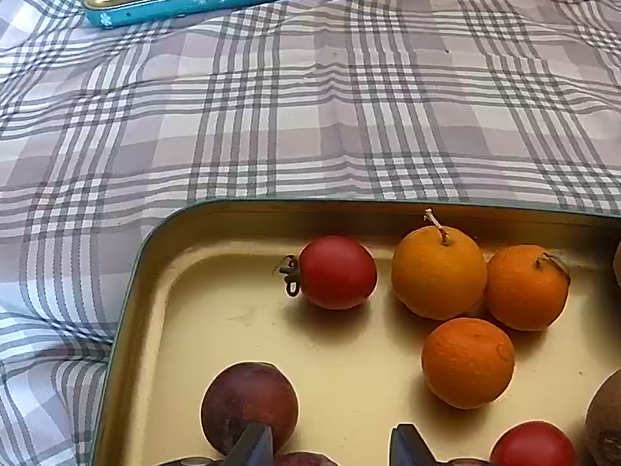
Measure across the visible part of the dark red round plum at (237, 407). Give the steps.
Physical size ~ 3.9 cm
Edge pixels: (201, 409), (297, 405)
Size in the image = sqrt((297 - 201)**2 + (409 - 405)**2) = 96 px
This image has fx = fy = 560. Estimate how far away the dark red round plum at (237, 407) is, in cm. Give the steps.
Depth = focal length * physical size / size in the image = 560 * 3.9 / 96 = 22.8 cm
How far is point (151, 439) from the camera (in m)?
0.24
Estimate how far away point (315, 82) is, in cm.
35.7
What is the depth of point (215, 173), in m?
0.30
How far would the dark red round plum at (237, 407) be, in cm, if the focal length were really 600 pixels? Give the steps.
Depth = focal length * physical size / size in the image = 600 * 3.9 / 96 = 24.4 cm
